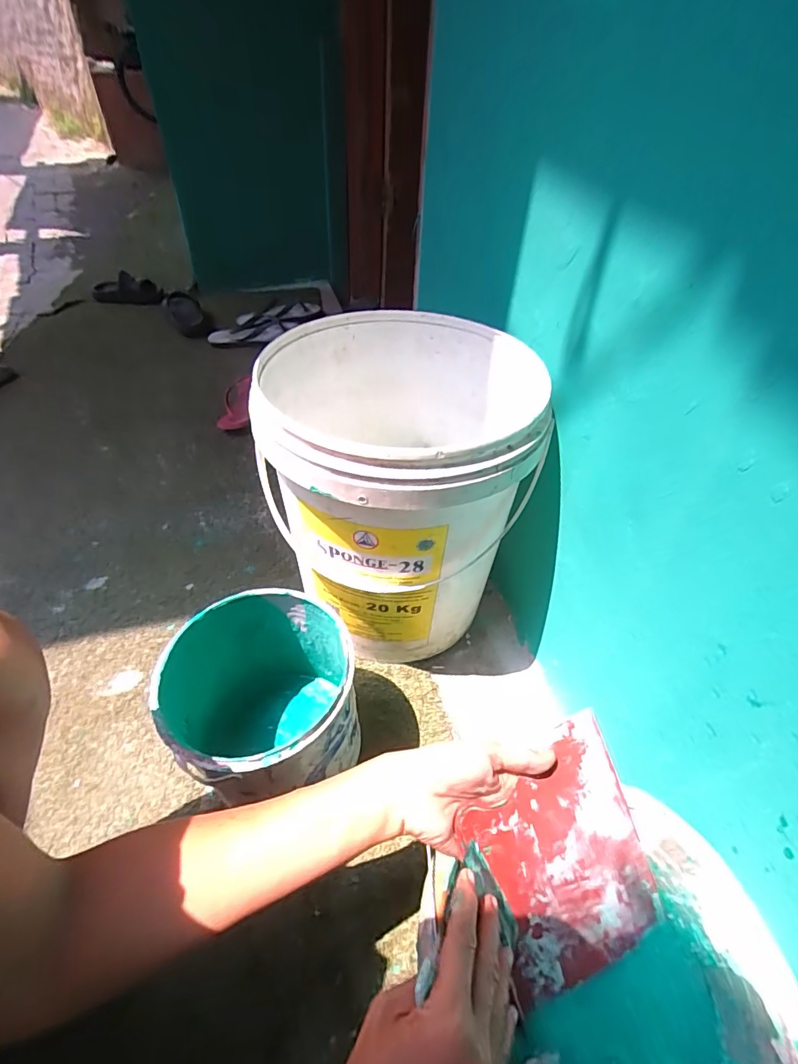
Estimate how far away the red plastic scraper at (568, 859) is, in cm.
36.4
